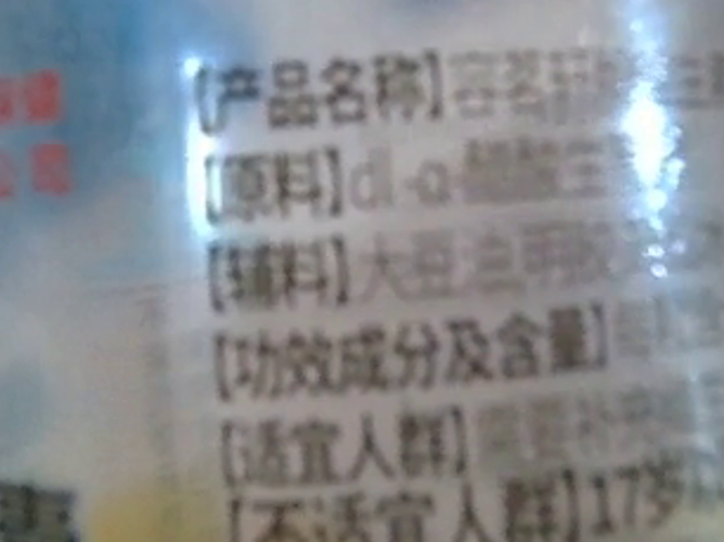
Estimate the camera's range to point [209, 512].
[A] 5.0 cm
[B] 3.5 cm
A
Estimate the camera's range to point [445, 436].
[A] 5.0 cm
[B] 7.4 cm
A
Estimate the camera's range to the vial at [375, 230].
[A] 10.7 cm
[B] 5.0 cm
B
Estimate the camera's range to point [55, 318].
[A] 3.8 cm
[B] 5.3 cm
B
Estimate the camera's range to point [308, 325].
[A] 3.3 cm
[B] 5.0 cm
[C] 2.2 cm
[D] 1.5 cm
B
Estimate the camera's range to point [391, 178].
[A] 1.5 cm
[B] 5.1 cm
[C] 2.3 cm
[D] 3.4 cm
B
Looking at this photo, what's the depth of point [62, 62]?
[A] 3.1 cm
[B] 5.3 cm
[C] 1.8 cm
B
Point [62, 62] from the vial at [375, 230], distance (centimeters)?
2.0 cm
